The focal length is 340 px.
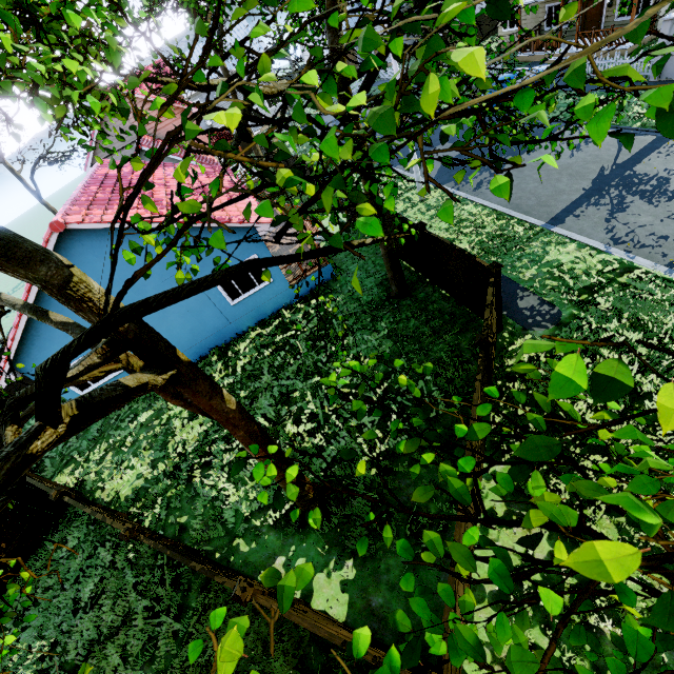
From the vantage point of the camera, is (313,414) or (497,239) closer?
(313,414)

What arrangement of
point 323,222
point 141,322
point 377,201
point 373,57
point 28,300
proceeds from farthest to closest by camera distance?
point 323,222 → point 28,300 → point 141,322 → point 377,201 → point 373,57

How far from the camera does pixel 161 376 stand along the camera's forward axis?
4.11 meters

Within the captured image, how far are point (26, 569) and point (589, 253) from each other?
47.1ft

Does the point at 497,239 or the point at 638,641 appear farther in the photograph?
the point at 497,239

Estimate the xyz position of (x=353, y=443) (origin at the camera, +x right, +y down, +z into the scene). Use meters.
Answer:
(0.45, 2.98, 9.39)

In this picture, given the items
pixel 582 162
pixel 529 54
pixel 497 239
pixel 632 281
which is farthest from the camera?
pixel 529 54

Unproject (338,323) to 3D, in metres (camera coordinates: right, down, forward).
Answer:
(0.06, -0.52, 13.19)

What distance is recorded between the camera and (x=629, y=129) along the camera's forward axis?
14930 mm

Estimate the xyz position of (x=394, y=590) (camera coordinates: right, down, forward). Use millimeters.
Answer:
(1202, 5302, 7055)

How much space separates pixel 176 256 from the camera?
441 centimetres

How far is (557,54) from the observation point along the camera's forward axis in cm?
2217

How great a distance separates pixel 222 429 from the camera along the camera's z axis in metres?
11.6

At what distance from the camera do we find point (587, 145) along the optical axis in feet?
50.0

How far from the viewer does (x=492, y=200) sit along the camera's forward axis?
15.2m

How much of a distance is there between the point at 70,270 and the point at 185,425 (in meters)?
10.5

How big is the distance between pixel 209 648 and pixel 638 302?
541 inches

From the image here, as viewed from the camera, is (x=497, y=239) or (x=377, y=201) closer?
(x=377, y=201)

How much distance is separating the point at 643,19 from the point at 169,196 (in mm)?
15047

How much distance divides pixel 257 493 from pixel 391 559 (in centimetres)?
408

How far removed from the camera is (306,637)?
6.88 m

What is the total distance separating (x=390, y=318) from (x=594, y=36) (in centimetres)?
2315

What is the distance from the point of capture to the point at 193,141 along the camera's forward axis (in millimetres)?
1526
